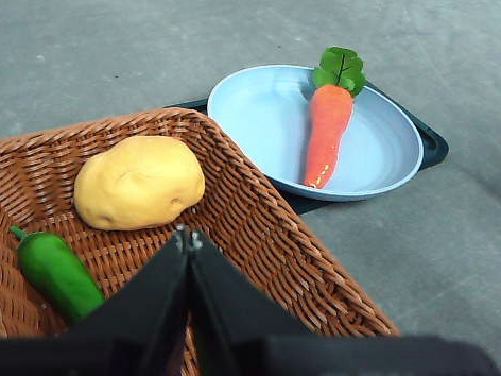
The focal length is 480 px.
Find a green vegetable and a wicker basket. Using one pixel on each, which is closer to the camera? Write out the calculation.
Green vegetable: at (49, 263), depth ≈ 28.7 cm
Wicker basket: at (14, 181), depth ≈ 34.0 cm
Compare the depths: 28.7 < 34.0
Answer: green vegetable
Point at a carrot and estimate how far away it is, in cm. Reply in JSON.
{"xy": [340, 80], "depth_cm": 49.6}
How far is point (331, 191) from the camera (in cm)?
39.7
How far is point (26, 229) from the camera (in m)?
0.342
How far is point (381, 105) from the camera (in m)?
0.512
